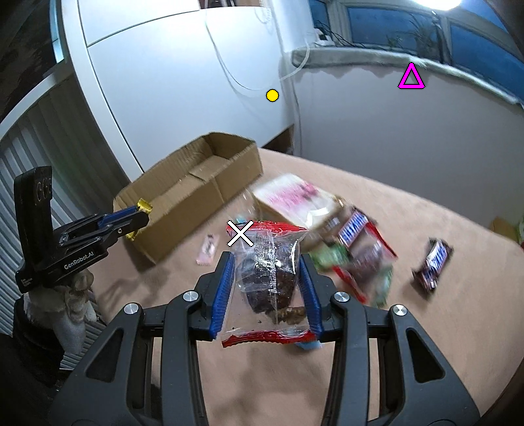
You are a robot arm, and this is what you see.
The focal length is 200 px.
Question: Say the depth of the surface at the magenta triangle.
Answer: about 0.380 meters

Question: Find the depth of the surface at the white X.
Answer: about 0.122 meters

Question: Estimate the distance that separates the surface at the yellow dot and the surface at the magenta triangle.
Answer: about 0.497 meters

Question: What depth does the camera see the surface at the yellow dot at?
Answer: about 0.663 meters

